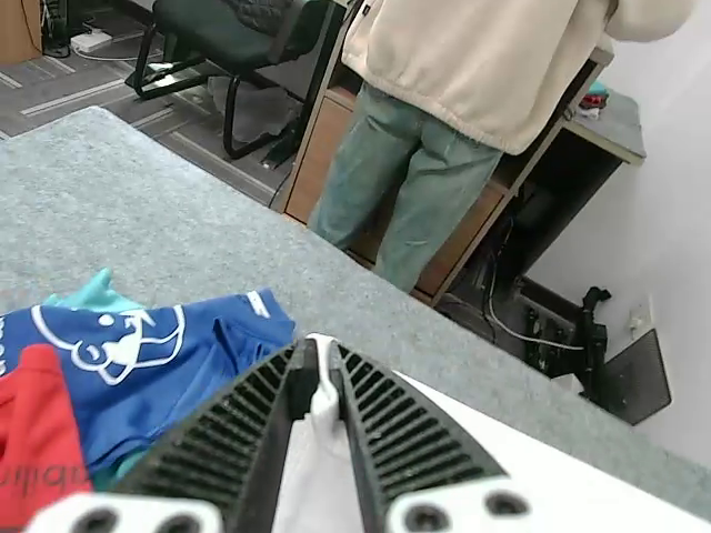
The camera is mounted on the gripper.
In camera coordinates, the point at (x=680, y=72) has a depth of 148 cm.
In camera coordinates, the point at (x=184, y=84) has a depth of 207 cm.
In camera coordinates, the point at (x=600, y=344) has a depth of 161 cm.
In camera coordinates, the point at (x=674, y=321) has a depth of 134 cm.
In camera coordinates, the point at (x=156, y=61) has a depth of 206 cm.
